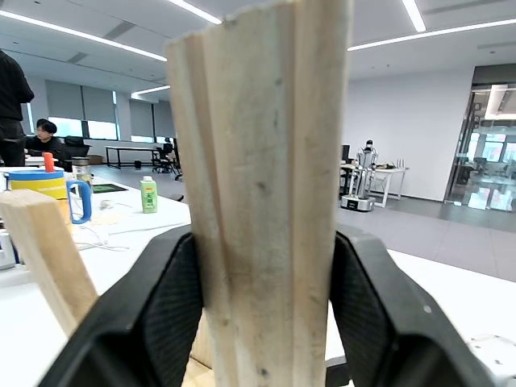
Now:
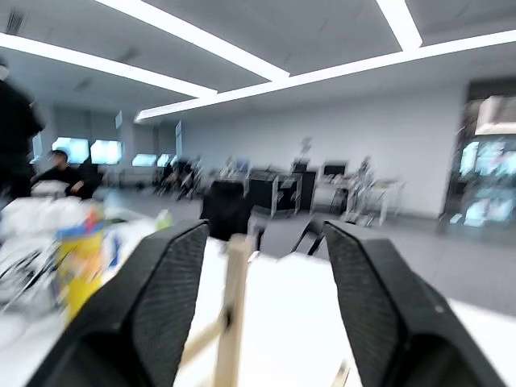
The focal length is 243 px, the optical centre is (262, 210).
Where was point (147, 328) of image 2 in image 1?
on the gripper
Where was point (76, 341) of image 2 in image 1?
on the gripper
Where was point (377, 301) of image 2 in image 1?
on the gripper
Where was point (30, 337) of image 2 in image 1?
out of view
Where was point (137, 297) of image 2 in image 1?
on the gripper
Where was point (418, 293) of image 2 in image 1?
on the gripper
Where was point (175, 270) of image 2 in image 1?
on the gripper
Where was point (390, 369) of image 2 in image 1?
on the gripper
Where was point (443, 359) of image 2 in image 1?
on the gripper
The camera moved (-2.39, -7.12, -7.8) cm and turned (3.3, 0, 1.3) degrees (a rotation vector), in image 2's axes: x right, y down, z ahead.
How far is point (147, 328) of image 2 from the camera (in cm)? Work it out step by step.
In image 1: it moves with the camera, so can't triangulate
Depth ≈ 6.1 cm
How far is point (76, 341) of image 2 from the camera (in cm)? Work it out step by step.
In image 1: it moves with the camera, so can't triangulate
Depth ≈ 5.0 cm
